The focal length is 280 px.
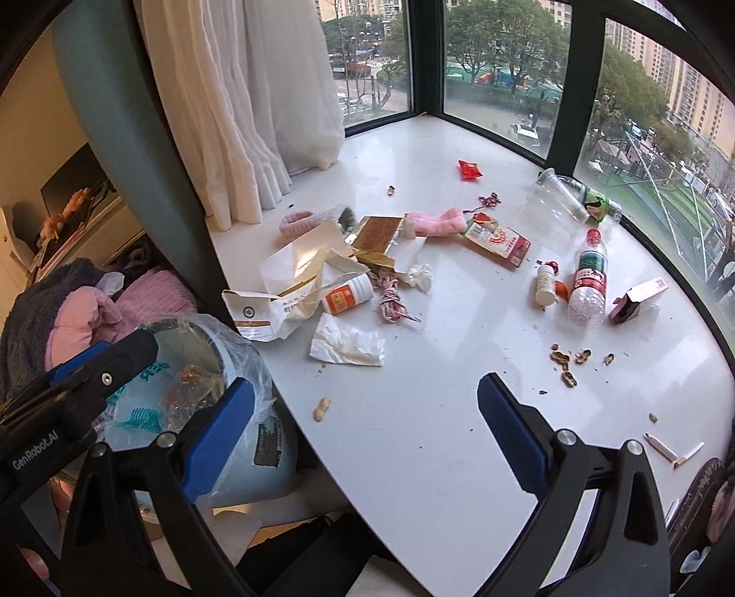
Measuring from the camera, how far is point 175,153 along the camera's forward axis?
0.43 m

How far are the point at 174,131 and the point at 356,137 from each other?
1.663 ft

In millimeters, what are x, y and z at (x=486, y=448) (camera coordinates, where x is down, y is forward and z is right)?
(168, 273, 142)

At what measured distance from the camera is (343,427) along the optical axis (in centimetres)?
30.7

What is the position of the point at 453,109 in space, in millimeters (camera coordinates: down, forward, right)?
(-635, 721, 289)

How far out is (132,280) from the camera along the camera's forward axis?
0.52 m

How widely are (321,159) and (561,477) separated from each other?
0.69 meters

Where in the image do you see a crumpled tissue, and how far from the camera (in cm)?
[347,345], 34.8 cm

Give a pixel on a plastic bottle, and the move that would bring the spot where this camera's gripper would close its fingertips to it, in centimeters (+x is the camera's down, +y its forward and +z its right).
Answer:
(588, 280), offset (-7.1, 18.6, 32.8)

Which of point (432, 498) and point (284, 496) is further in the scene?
point (284, 496)

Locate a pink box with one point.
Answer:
[639, 301]

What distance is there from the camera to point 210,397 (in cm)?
34.1

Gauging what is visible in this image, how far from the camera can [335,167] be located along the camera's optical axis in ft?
2.04

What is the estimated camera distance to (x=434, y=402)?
313 mm

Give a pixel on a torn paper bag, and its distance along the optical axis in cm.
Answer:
(294,271), 41.6 cm

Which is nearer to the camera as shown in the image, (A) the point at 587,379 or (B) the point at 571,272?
(A) the point at 587,379

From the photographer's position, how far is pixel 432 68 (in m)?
0.63

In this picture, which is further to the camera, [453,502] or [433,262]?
[433,262]

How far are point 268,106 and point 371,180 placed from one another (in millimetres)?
275

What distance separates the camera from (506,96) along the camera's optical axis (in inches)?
21.10

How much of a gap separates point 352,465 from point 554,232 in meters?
0.53

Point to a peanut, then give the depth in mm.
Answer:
(322,409), 317 mm

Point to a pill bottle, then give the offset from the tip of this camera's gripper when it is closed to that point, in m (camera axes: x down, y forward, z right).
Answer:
(347, 294), offset (-0.049, 0.239, -0.023)
